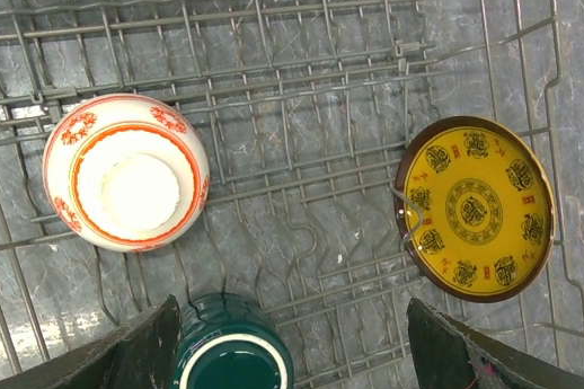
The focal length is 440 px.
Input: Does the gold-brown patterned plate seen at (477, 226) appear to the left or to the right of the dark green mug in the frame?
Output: right
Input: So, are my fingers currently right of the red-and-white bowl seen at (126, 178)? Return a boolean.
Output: true
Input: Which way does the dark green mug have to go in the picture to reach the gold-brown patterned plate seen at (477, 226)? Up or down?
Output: up
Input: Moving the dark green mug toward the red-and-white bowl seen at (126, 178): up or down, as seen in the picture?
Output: up
